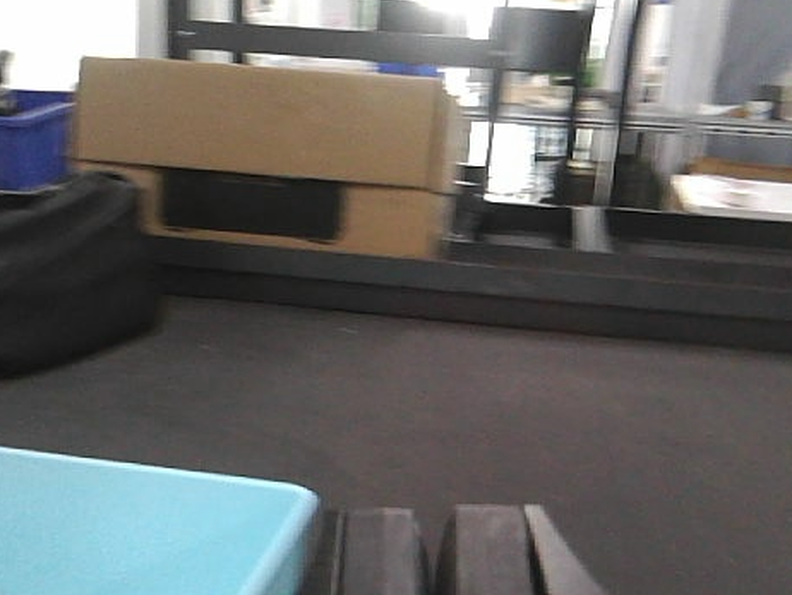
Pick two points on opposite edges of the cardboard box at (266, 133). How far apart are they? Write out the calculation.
Physical size ~ 20.5 cm
Opposite edges: (258, 243), (272, 68)
Size in the image = sqrt((272 - 258)**2 + (243 - 68)**2) = 176 px
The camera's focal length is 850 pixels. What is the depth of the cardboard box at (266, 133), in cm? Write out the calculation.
Depth = focal length * physical size / size in the image = 850 * 20.5 / 176 = 99.0 cm
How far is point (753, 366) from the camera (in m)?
0.97
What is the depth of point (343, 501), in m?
0.64
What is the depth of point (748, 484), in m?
0.71
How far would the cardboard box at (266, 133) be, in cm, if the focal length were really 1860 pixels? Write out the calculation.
Depth = focal length * physical size / size in the image = 1860 * 20.5 / 176 = 216.6 cm
